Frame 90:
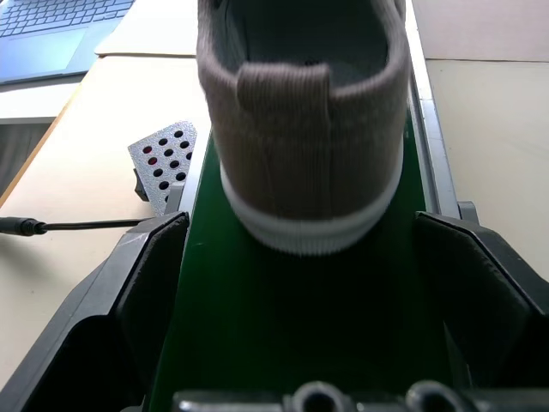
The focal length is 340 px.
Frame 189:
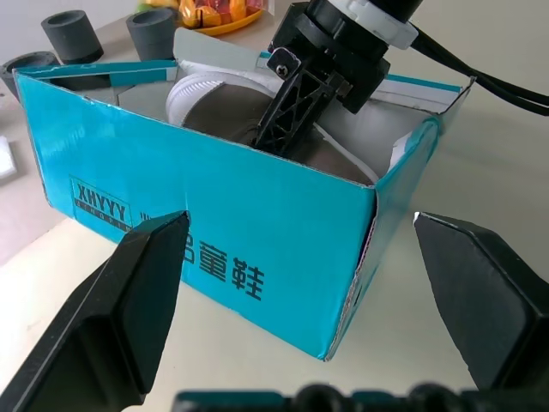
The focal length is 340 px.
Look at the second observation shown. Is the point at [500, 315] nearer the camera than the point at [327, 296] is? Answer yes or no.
yes
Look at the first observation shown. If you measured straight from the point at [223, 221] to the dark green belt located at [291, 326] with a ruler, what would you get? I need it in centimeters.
4.0 cm
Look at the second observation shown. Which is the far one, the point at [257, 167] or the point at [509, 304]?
the point at [257, 167]
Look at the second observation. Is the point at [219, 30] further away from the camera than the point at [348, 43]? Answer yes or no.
yes
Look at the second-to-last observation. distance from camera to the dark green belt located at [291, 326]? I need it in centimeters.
9.0 cm
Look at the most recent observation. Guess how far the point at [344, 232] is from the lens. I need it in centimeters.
10.1 cm
